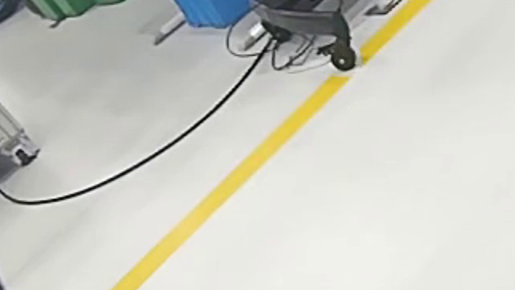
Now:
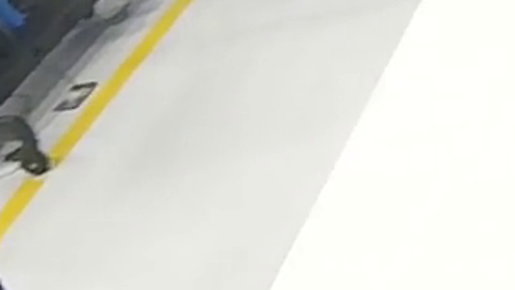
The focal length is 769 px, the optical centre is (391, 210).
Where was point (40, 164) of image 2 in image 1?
[348, 61]
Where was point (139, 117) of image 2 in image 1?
[445, 29]
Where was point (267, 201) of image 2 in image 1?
out of view
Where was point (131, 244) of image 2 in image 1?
[426, 145]
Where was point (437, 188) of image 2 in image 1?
out of view
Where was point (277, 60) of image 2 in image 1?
out of view
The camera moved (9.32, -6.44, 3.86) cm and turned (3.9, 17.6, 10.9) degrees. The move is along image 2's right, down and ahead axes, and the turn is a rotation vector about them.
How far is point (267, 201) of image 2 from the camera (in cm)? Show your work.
Same point in image 1: out of view, so can't triangulate
Depth by eye ≈ 156.5 cm
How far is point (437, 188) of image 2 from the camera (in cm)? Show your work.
Same point in image 1: out of view, so can't triangulate
Depth by eye ≈ 40.5 cm
